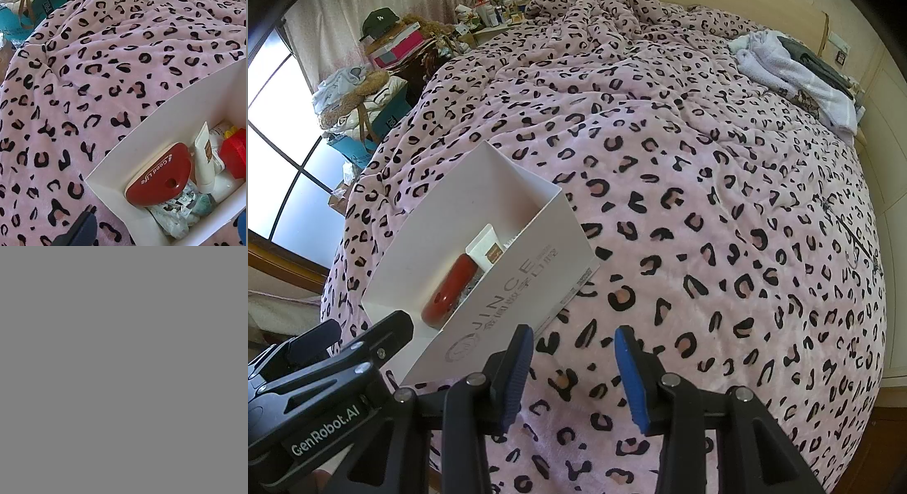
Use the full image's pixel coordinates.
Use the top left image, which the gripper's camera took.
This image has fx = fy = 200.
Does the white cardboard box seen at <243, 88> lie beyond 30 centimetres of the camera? No
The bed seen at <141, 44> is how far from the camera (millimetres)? The depth is 468 millimetres.
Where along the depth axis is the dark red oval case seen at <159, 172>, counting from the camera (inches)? It's about 8.6 inches away.
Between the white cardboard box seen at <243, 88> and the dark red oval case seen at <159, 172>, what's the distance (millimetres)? Looks like 138 millimetres.
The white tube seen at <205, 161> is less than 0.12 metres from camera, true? No
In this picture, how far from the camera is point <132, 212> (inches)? Depth: 8.2 inches.
